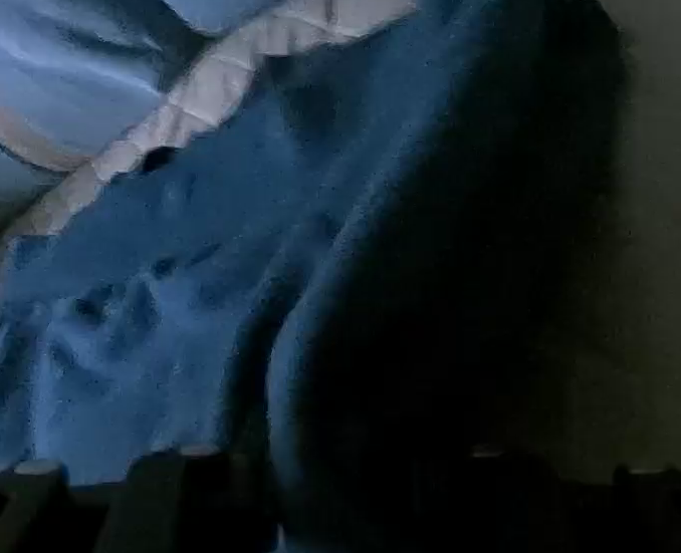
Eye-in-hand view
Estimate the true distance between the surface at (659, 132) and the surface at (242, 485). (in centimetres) 18.9 cm.
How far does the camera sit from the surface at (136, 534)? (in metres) 0.076 m.
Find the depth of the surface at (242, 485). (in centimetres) 9.9 cm.
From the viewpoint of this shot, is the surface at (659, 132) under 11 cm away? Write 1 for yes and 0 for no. 0
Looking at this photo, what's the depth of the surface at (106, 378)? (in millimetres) 355 mm.
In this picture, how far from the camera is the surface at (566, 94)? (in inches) 9.1 in.
